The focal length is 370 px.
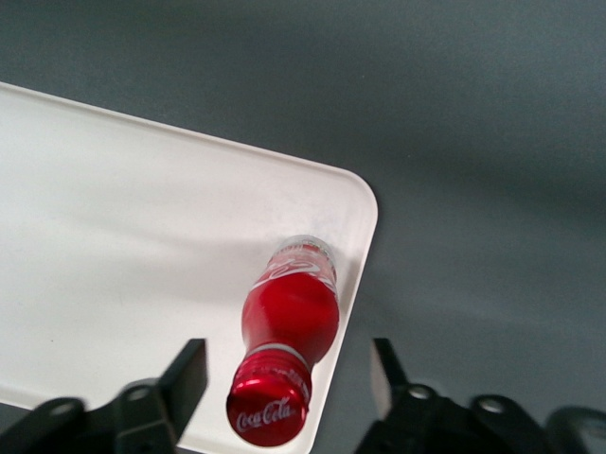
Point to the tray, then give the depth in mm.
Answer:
(143, 237), 301 mm

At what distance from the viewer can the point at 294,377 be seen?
120 mm

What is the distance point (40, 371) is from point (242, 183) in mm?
248

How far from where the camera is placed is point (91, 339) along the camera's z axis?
1.032 ft

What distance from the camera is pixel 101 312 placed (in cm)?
31.1

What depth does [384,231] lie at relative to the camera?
0.968ft

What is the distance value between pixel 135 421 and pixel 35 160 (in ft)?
0.957

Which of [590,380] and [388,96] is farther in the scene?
[590,380]

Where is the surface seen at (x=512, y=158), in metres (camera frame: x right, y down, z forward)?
(0.161, -0.054, 0.284)

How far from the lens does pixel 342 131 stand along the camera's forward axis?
0.935ft

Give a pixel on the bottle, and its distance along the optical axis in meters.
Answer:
(289, 316), 0.160 meters

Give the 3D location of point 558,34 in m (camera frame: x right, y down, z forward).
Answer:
(0.188, -0.145, 0.270)

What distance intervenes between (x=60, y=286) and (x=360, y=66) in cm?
30.7

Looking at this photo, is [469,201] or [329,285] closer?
[329,285]

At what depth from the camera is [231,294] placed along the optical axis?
12.03 inches

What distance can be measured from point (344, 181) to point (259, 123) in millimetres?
80

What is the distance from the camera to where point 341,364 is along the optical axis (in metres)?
0.313

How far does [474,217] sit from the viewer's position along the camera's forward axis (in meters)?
0.291
